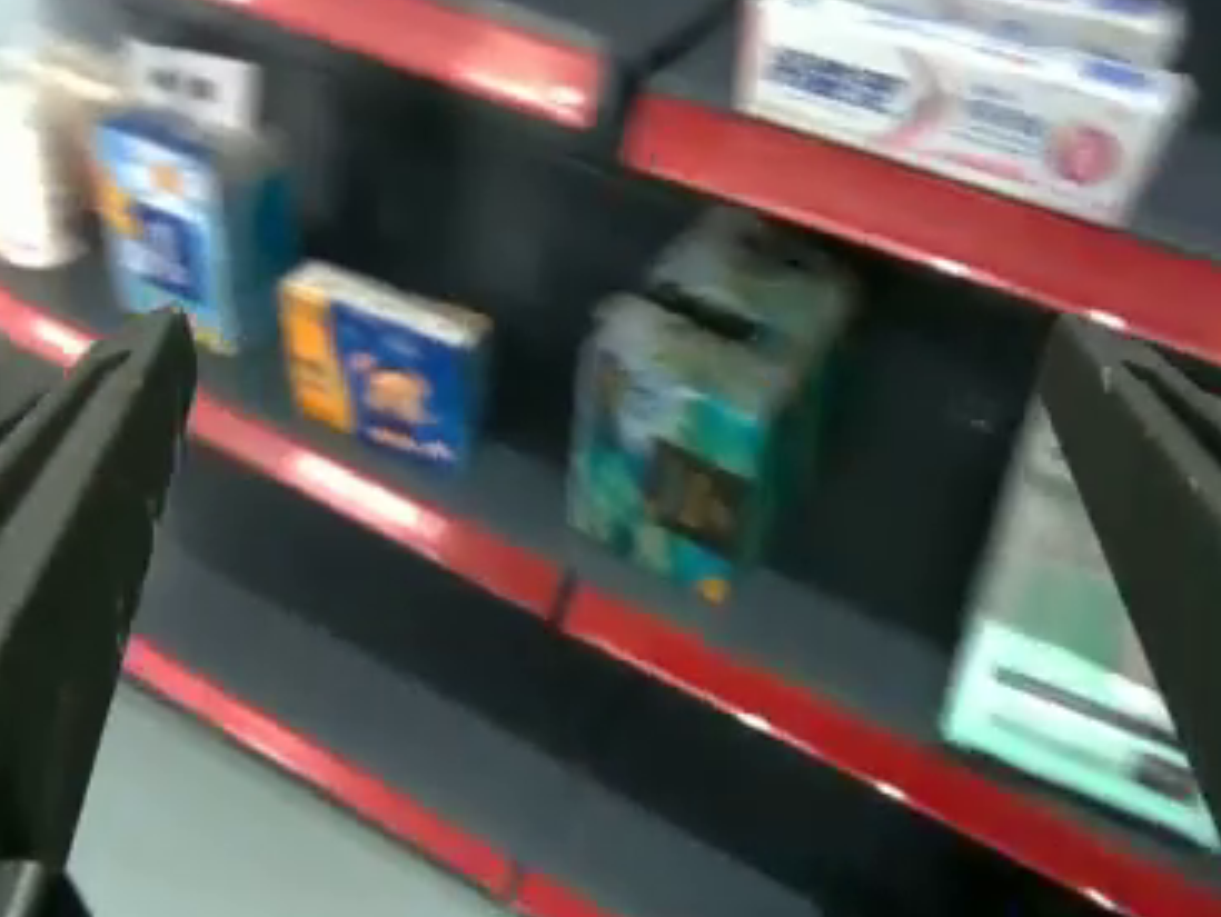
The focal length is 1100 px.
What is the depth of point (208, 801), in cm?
111.8
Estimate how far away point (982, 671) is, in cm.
71.5
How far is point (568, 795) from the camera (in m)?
1.049
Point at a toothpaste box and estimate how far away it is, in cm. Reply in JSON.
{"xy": [1035, 125], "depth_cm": 48.6}
